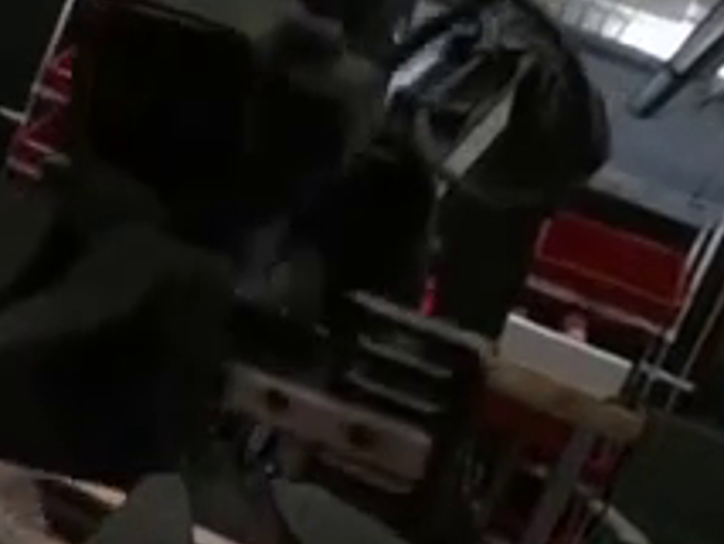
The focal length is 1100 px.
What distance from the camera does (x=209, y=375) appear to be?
230 millimetres

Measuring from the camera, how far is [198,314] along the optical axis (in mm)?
222

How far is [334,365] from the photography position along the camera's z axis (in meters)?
0.251

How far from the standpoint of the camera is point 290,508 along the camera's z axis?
0.096m

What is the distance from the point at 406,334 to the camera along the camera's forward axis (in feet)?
0.826

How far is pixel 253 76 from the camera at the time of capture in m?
0.231

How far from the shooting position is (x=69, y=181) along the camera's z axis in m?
0.224

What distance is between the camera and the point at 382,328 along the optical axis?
0.826 ft

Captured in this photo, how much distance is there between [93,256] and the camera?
20.7 centimetres
